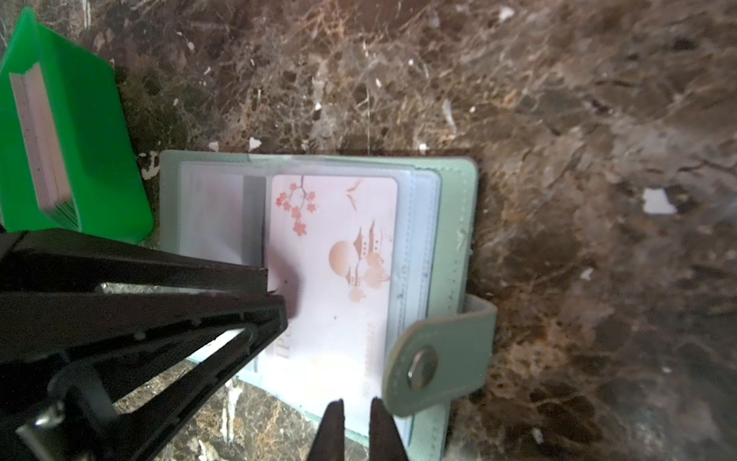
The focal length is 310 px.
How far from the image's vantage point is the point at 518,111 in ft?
0.33

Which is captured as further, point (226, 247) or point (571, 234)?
point (226, 247)

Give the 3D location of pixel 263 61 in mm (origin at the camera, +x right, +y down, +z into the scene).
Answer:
(-49, -74, 144)

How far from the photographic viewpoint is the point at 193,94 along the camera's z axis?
0.544ft

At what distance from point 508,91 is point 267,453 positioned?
0.18m

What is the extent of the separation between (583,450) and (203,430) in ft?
0.60

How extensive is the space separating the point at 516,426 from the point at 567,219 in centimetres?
6.4

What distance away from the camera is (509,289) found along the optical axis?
0.336 ft

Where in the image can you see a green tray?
(108, 155)

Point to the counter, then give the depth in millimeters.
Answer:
(607,98), 91 millimeters

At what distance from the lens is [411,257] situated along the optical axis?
0.11m

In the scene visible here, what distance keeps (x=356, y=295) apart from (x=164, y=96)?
0.16 m

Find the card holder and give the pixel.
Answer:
(457, 222)

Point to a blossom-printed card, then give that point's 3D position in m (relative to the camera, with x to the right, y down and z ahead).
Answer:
[331,250], at (-0.015, 0.008, 0.120)

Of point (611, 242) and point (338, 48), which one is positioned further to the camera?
point (338, 48)

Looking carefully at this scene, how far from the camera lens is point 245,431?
0.15 meters

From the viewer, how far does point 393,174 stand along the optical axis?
10.9 centimetres

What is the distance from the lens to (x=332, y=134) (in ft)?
0.42

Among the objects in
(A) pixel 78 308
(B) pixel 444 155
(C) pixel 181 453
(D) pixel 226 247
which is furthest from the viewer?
(C) pixel 181 453

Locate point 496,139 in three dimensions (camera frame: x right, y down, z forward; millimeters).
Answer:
(41, -27, 104)

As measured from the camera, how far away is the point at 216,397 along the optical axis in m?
0.16
